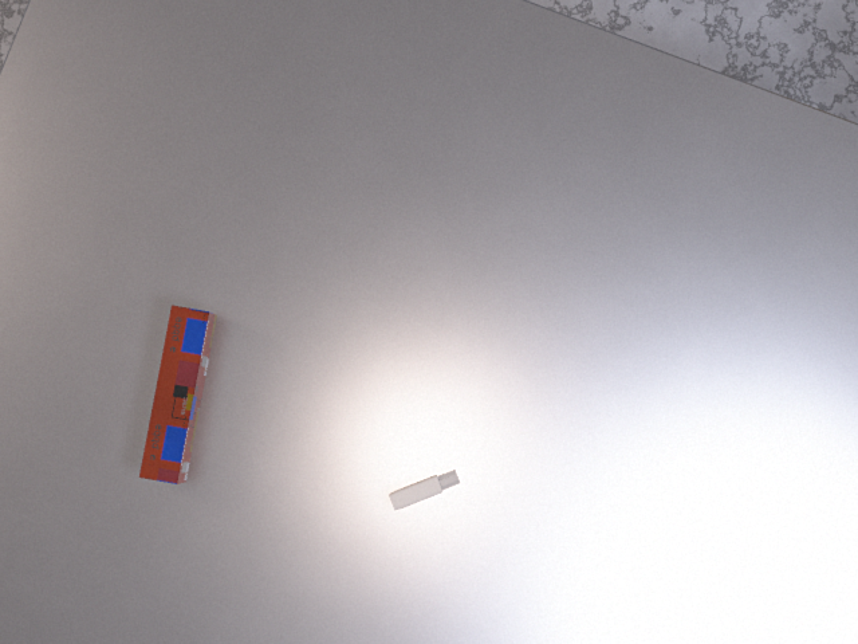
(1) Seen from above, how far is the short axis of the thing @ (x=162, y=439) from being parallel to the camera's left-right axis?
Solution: 11 deg
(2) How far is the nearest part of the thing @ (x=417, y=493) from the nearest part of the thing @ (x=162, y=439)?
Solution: 157 mm
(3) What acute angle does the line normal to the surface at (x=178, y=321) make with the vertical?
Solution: 0 deg
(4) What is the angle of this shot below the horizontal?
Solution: 86 deg
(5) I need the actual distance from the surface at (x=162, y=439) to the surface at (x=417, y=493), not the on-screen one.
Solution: 198 mm
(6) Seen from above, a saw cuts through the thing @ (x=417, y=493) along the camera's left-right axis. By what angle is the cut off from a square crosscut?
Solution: 70 deg
